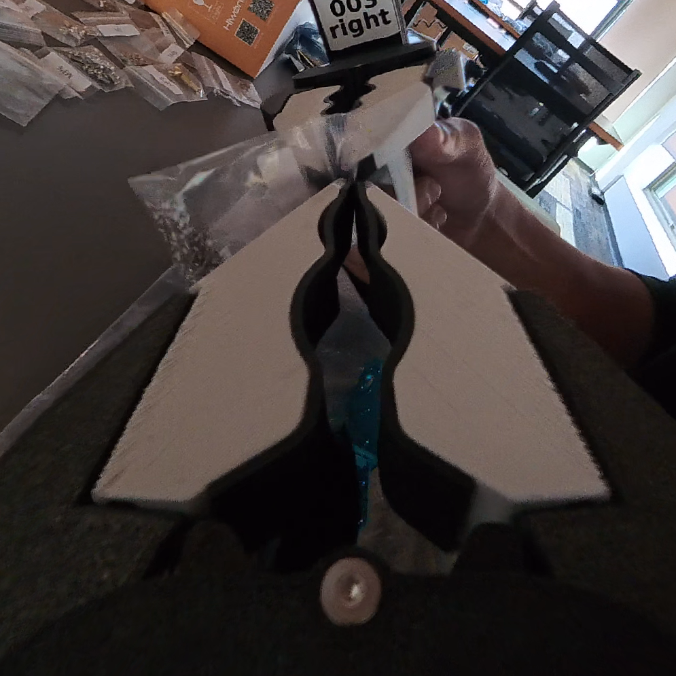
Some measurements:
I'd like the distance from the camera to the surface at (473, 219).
31.0 cm
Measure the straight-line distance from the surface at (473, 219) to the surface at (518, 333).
23.9 cm
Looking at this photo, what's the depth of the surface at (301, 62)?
49.9 cm
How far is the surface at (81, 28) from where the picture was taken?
33.4 cm
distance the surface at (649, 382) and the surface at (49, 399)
32.2 cm
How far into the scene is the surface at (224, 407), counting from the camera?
7.8 cm
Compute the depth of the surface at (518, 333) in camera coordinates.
8.7 cm
